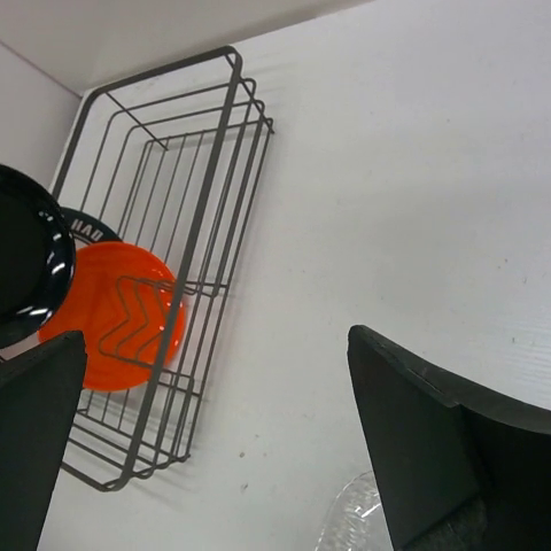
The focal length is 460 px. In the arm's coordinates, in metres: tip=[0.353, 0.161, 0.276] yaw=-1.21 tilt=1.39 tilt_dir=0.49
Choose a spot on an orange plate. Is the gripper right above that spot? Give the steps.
Orange plate: at (116, 303)
Where the gripper would land: (425, 429)
Offset right in the picture: about -0.253 m
Offset up in the picture: about 0.138 m
Picture right, in the arm's axes = (cos(yaw), sin(yaw)) = (cos(-1.21), sin(-1.21)) = (0.353, -0.936)
Picture up, in the arm's axes = (-sin(yaw), cos(yaw)) = (0.936, 0.353)
Move = offset right * picture right + offset up * picture up = -0.253 * (0.353, -0.936) + 0.138 * (0.936, 0.353) = (0.040, 0.286) m
Target = tip + move = (0.353, 0.161) + (0.040, 0.286) = (0.393, 0.447) m
Length of the move = sqrt(0.040^2 + 0.286^2) = 0.289 m
Lined up (within 0.02 m)? 0.289 >= 0.02, so no
